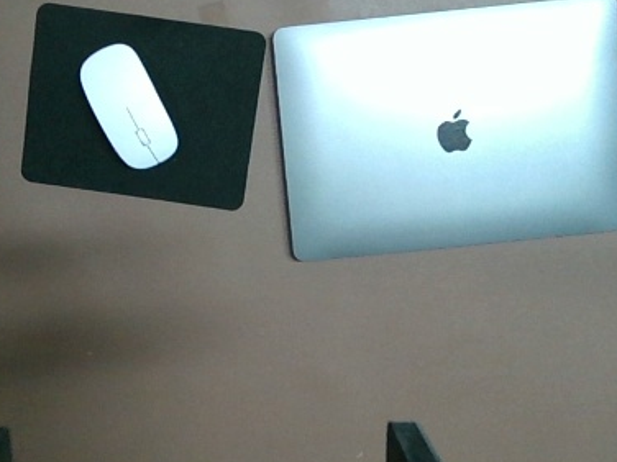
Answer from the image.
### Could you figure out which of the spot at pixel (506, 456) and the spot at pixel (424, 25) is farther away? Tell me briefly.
That's the spot at pixel (506, 456).

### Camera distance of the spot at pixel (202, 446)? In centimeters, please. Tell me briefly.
It's roughly 62.1 cm from the lens.

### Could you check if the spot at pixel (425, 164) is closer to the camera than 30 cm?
No

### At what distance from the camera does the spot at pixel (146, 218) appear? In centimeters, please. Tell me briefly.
57.6 cm.

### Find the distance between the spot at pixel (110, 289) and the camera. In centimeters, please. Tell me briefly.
I'd estimate 58.5 cm.

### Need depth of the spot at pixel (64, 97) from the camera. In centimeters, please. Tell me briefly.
Depth: 54.9 cm.

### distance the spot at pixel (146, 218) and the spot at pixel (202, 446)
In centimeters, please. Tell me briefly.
roughly 23.0 cm

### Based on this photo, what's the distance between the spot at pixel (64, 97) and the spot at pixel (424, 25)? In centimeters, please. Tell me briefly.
Straight line: 32.6 cm.

